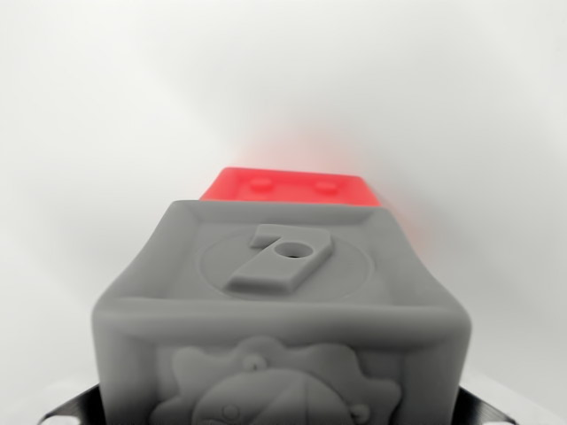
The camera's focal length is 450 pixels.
### Can you tell how far the grey cube at [281, 310] is from the camera, in metres? Answer in JSON.
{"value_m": 0.068}

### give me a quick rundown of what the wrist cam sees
A grey block with raised designs on its faces fills the lower middle of the view, with part of a red piece showing just behind it. Dark gripper parts peek in at the bottom left and right, on either side of the grey block. The rest is a plain, pale background with a faint red glow near the red piece.

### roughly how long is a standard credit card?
about 8.6 cm

### From where this photo was taken, how far away is point [428, 145], in metres? Answer in JSON.
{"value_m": 0.168}

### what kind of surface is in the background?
a plain, whitish surface

### Let me check the distance from the grey cube at [281, 310] to the point at [289, 189]. Use metres. Answer in JSON.
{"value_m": 0.091}

### What distance is the point at [289, 189] from the camera at, in metres? Answer in JSON.
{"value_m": 0.155}

